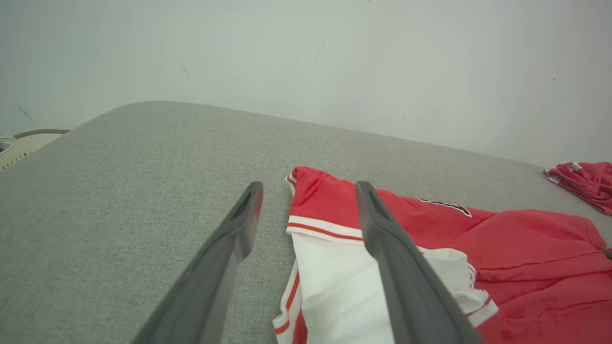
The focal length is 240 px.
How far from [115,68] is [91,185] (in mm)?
460

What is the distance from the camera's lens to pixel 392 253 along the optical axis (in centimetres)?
6.9

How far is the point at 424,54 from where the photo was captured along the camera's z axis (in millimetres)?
535

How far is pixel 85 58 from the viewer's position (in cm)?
50.7

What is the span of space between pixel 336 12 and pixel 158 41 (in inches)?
15.54

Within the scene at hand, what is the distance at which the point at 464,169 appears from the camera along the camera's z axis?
0.38 meters

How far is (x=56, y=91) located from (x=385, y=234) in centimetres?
81.0

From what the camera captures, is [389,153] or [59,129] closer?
[389,153]

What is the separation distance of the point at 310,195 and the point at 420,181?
0.576 ft

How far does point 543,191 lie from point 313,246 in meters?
0.45

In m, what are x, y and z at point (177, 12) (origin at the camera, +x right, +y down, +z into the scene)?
(-0.264, -0.323, 0.474)

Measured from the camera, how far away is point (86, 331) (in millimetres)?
127

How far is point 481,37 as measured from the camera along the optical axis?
51.8cm

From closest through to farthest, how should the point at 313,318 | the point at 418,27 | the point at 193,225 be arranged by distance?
the point at 313,318
the point at 193,225
the point at 418,27

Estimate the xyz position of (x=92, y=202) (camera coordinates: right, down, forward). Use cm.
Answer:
(-18.3, 3.2, 19.5)

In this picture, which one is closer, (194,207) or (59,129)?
(194,207)

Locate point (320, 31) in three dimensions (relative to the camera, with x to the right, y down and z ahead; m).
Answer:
(0.035, -0.294, 0.503)

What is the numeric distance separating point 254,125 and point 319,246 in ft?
0.80

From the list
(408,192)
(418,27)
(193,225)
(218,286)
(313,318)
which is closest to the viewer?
(218,286)

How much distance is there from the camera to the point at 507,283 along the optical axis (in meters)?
0.19

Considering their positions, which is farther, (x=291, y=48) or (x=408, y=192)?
(x=291, y=48)

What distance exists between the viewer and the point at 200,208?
206mm

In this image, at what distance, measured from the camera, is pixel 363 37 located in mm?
512
